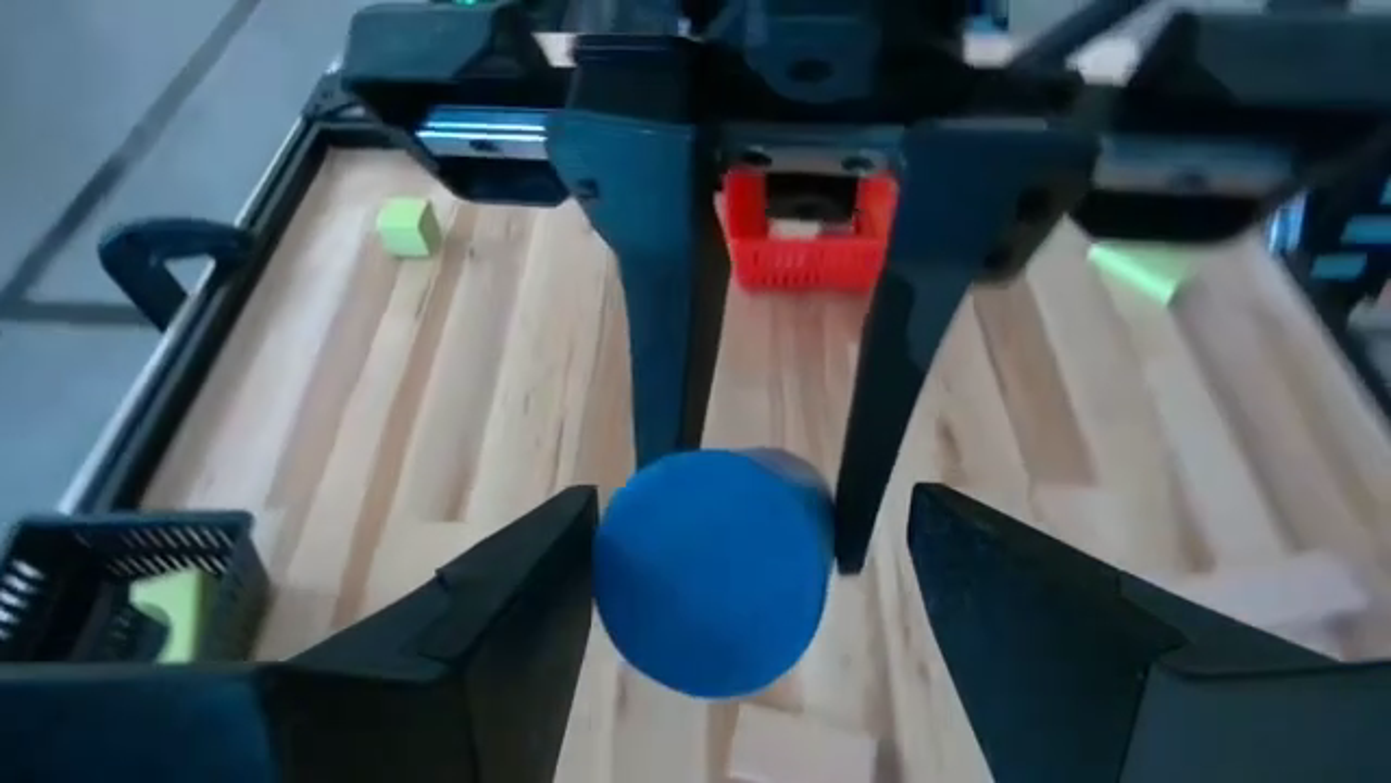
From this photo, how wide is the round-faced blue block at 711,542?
That'd be about 31 mm.
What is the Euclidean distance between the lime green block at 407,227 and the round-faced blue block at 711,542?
approx 466 mm
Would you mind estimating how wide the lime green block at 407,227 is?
Probably around 41 mm.
